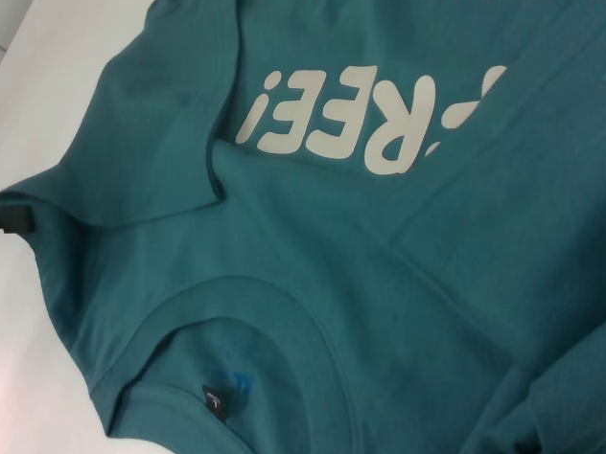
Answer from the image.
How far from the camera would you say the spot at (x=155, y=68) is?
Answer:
432 millimetres
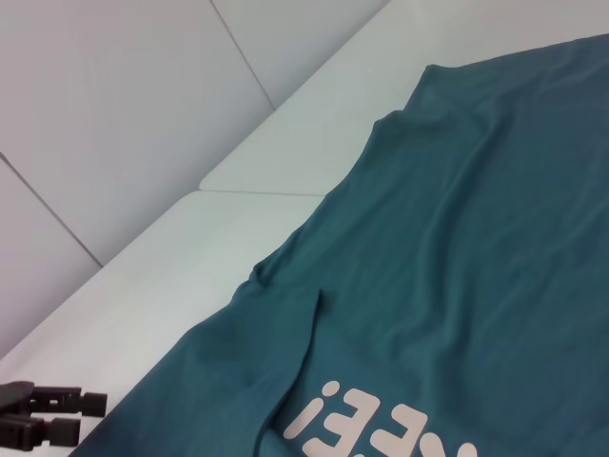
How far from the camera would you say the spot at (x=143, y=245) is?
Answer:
796 millimetres
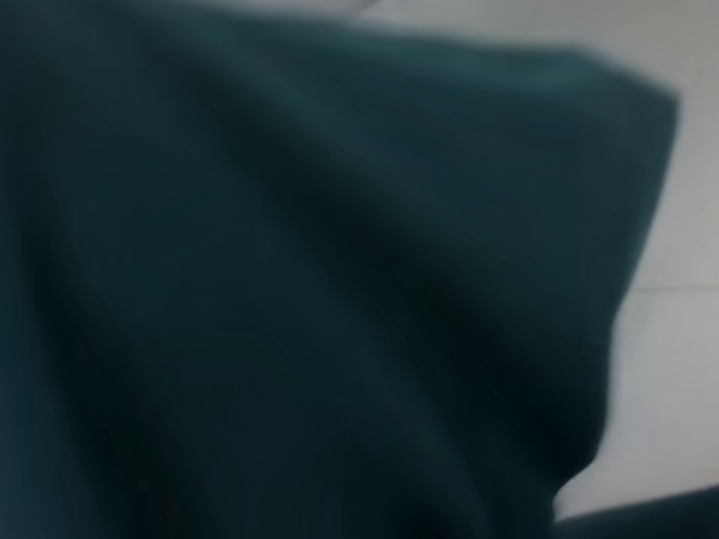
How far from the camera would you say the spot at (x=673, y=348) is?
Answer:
409 millimetres
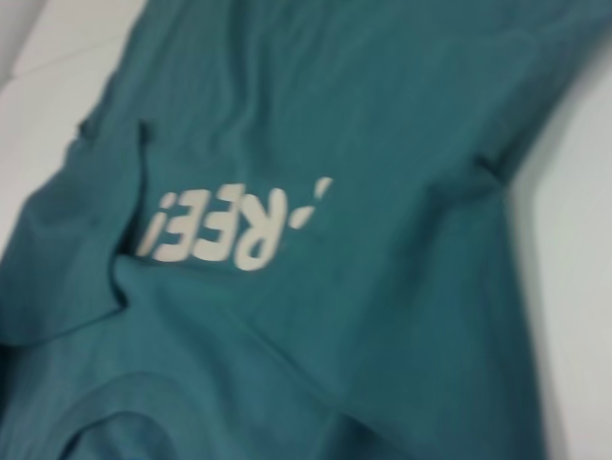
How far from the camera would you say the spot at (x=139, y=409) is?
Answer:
354 millimetres
